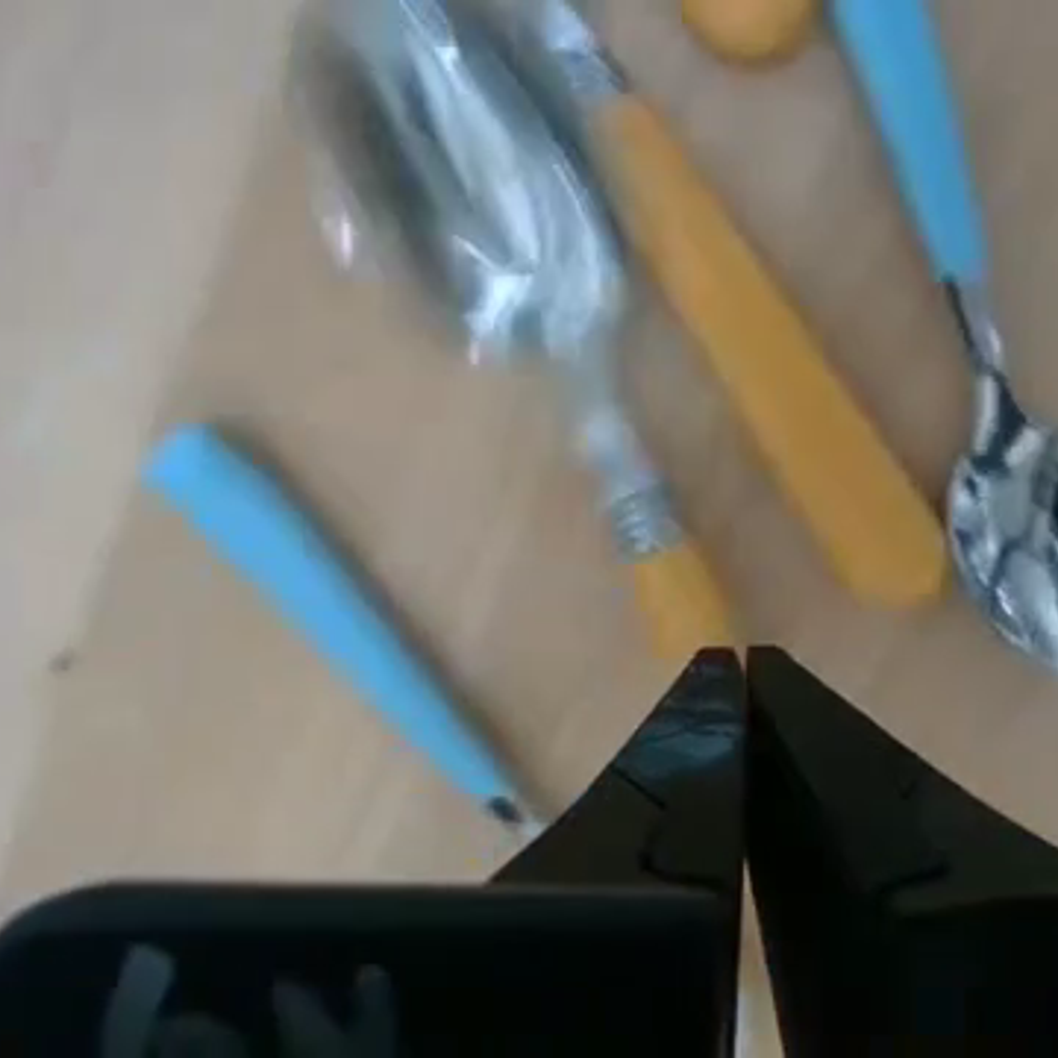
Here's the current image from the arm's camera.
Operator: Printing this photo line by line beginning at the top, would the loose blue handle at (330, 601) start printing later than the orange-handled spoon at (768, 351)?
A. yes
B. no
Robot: A.
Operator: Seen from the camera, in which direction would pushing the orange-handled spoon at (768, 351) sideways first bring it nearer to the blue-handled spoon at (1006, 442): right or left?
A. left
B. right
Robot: B.
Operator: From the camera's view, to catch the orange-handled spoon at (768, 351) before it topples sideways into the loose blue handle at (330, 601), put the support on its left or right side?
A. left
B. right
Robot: A.
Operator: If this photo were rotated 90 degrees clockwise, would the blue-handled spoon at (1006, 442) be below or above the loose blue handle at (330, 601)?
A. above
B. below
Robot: B.
